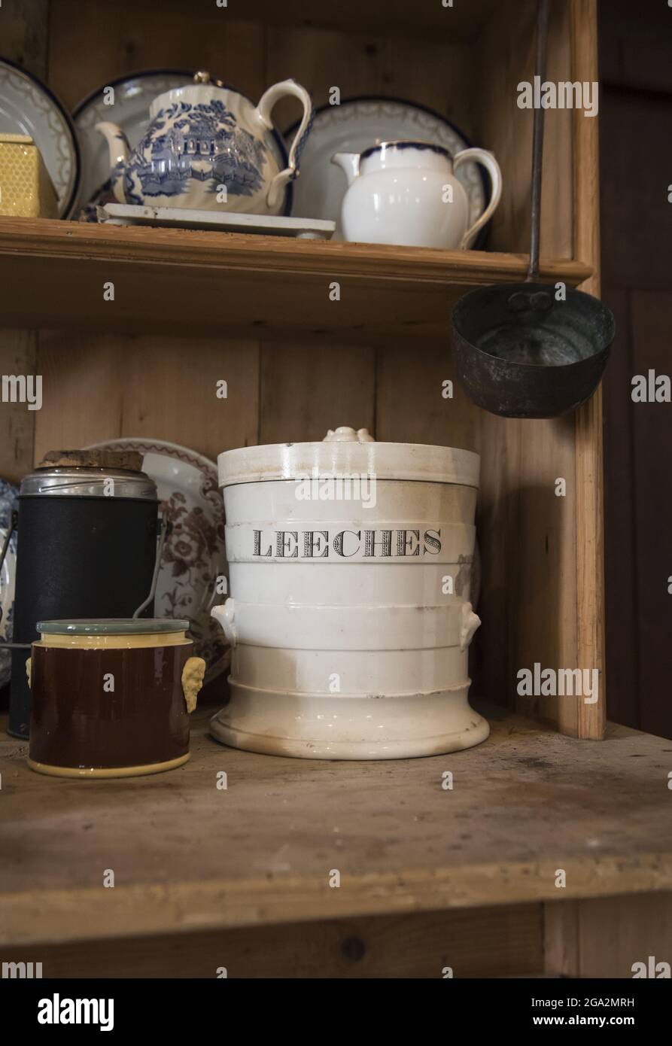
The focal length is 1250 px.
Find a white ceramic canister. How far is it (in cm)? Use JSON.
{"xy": [348, 597], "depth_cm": 108.7}
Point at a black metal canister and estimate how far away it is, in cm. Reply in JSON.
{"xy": [79, 557], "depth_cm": 112.0}
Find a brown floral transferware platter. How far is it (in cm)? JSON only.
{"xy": [187, 539], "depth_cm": 132.2}
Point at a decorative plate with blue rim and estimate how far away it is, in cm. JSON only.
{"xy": [362, 135], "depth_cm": 136.1}
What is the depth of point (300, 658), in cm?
109.4
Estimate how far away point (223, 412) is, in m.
1.35
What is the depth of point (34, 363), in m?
1.31
